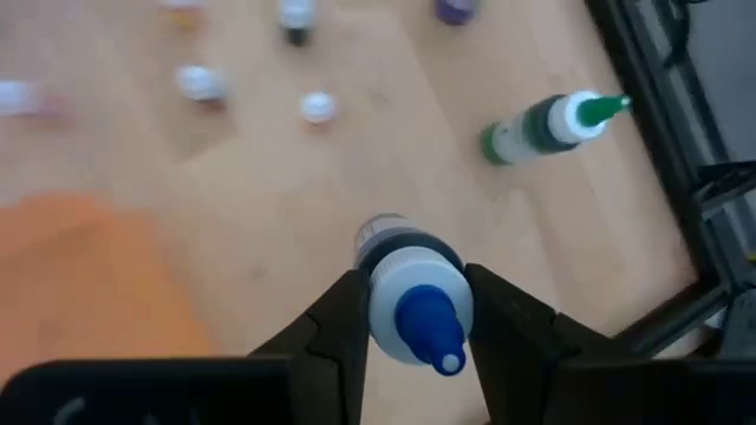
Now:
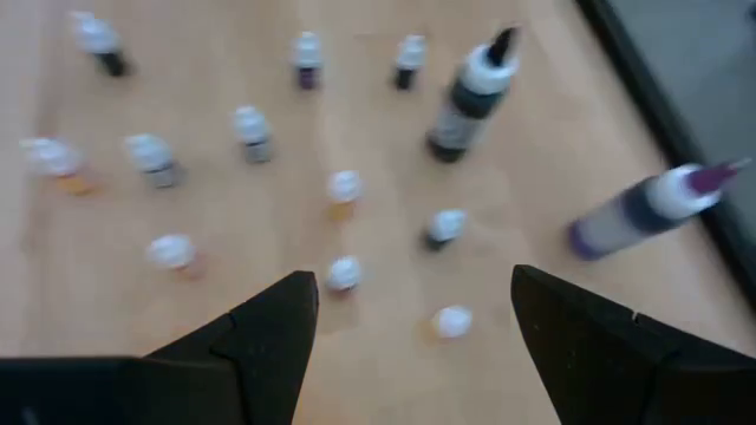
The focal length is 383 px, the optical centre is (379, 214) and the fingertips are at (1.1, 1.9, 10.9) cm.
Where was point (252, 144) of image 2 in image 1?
out of view
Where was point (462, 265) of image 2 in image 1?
[332, 54]
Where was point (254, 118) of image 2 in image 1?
out of view
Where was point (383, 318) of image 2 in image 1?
[258, 119]
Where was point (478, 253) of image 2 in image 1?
[346, 38]
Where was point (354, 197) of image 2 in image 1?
[197, 0]
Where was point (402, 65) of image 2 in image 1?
out of view
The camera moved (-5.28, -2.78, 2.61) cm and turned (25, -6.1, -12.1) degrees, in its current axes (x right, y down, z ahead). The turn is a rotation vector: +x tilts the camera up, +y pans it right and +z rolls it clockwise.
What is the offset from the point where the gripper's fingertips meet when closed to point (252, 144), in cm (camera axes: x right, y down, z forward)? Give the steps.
Match in image 1: out of view, so can't triangulate
Depth by eye ≈ 26.7 cm
Right of the camera = (x - centre x) · depth / focal length = (252 - 379) · 26.7 / 383 = -8.9 cm
Down from the camera = (y - centre y) · depth / focal length = (144 - 214) · 26.7 / 383 = -4.9 cm
From the fingertips = (right, down, depth) - fingertips = (-8.9, -4.9, 26.7) - (1.1, 1.9, 10.9) = (-10.0, -6.8, 15.8) cm
Between the fingers? no
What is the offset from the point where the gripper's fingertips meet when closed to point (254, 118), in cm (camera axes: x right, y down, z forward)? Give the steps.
Match in image 1: out of view, so can't triangulate
Depth by eye ≈ 25.7 cm
Right of the camera = (x - centre x) · depth / focal length = (254 - 379) · 25.7 / 383 = -8.4 cm
Down from the camera = (y - centre y) · depth / focal length = (118 - 214) · 25.7 / 383 = -6.4 cm
From the fingertips = (right, down, depth) - fingertips = (-8.4, -6.4, 25.7) - (1.1, 1.9, 10.9) = (-9.5, -8.3, 14.8) cm
Between the fingers? no
